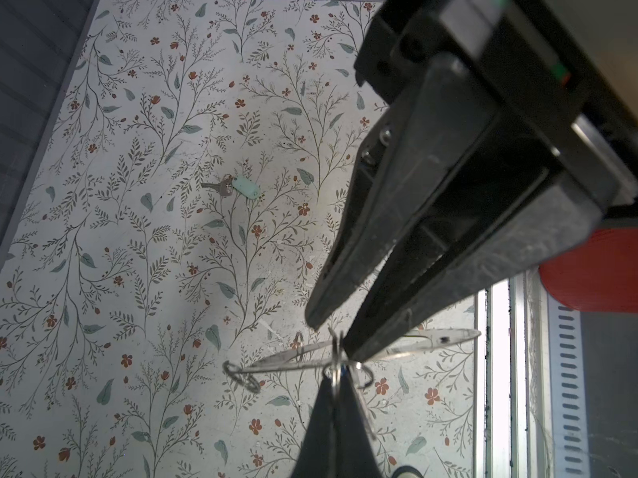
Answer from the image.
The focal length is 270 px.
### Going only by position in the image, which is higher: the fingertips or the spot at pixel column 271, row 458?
In the image, the fingertips appear higher than the spot at pixel column 271, row 458.

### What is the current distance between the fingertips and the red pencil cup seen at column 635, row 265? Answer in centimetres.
The fingertips are 31.5 cm from the red pencil cup seen at column 635, row 265.

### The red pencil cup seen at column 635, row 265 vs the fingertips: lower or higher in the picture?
In the picture, the red pencil cup seen at column 635, row 265 appears higher than the fingertips.

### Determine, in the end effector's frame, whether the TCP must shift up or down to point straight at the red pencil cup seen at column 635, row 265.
To aim directly at the red pencil cup seen at column 635, row 265, the end effector must shift, in its own frame, down.

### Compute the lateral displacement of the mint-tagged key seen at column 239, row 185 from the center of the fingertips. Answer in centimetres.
Roughly 14.1 cm left for the mint-tagged key seen at column 239, row 185.

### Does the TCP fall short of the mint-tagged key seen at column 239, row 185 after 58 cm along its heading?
no

